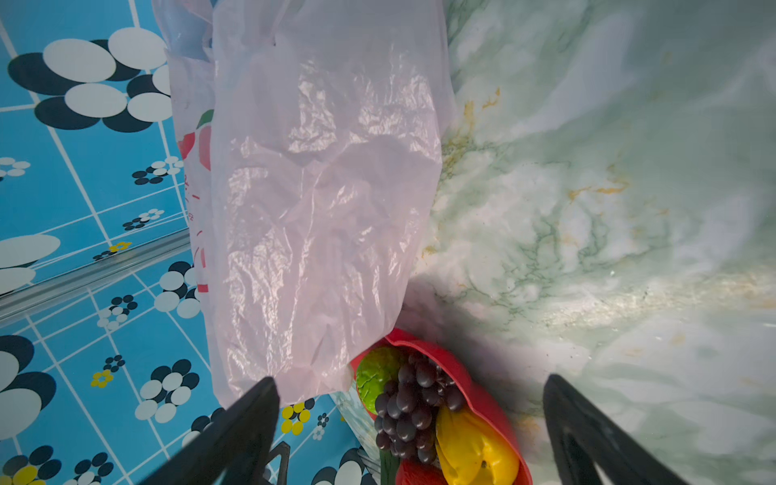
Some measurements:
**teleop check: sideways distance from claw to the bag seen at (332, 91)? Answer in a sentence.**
The side offset from the fingertips to the bag seen at (332, 91) works out to 0.040 m left.

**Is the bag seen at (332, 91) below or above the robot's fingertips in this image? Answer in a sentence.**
In the image, the bag seen at (332, 91) is above the robot's fingertips.

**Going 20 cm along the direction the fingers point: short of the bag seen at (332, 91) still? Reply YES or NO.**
NO

